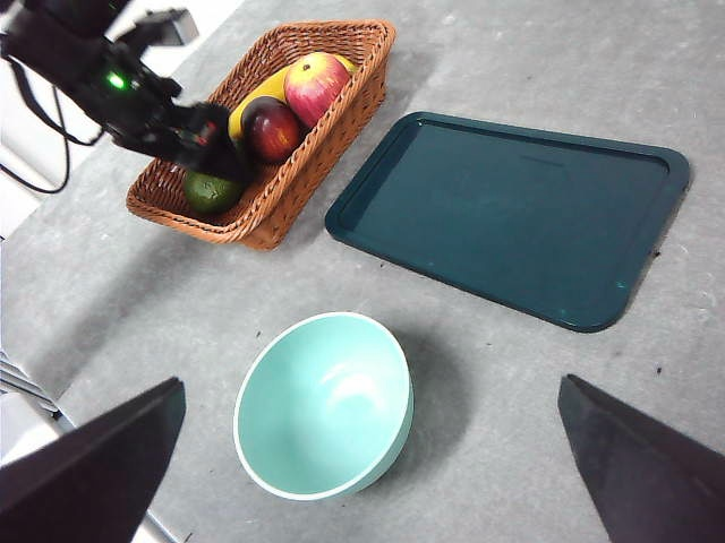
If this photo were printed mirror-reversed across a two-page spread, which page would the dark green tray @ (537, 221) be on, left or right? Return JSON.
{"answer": "left"}

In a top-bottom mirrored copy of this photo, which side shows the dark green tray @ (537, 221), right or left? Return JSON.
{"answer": "right"}

